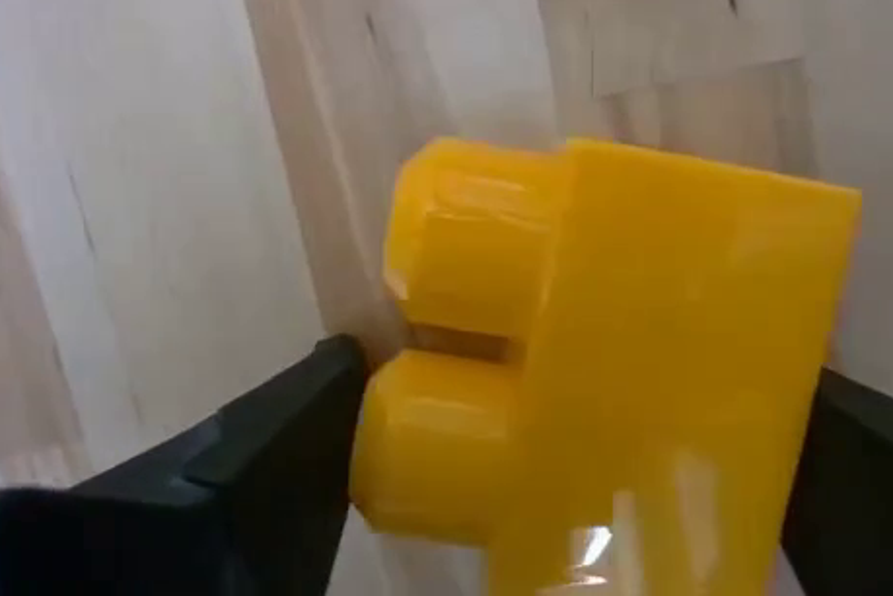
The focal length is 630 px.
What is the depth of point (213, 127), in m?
0.100
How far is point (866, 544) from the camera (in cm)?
7.1
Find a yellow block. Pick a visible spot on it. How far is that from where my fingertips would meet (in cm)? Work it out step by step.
Where the fingertips would meet: at (552, 361), depth ~ 11.0 cm
Yellow block: at (646, 343), depth ~ 7.5 cm
Forward = object depth - fingertip depth = 7.5 - 11.0 = -3.5 cm
Right of the fingertips ~ 0.8 cm
Down from the fingertips ~ -0.8 cm
Total distance = sqrt(forward**2 + right**2 + down**2) = sqrt((-3.5)**2 + 0.8**2 + (-0.8)**2) = 3.7 cm
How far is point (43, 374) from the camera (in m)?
0.103
